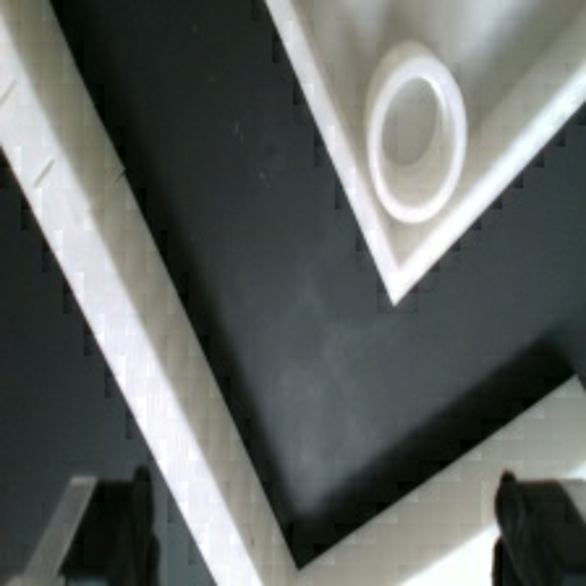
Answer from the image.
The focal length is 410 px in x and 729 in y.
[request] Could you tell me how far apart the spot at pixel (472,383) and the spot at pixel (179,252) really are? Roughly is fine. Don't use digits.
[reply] Fourteen centimetres
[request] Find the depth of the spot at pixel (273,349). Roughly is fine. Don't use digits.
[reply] Twenty centimetres
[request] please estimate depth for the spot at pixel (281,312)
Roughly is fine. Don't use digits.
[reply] Nineteen centimetres
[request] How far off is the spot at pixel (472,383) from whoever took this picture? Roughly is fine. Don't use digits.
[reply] Nineteen centimetres
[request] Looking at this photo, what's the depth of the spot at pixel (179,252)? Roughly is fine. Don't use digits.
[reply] Nineteen centimetres
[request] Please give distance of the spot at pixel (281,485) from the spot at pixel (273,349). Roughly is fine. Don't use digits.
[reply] Four centimetres
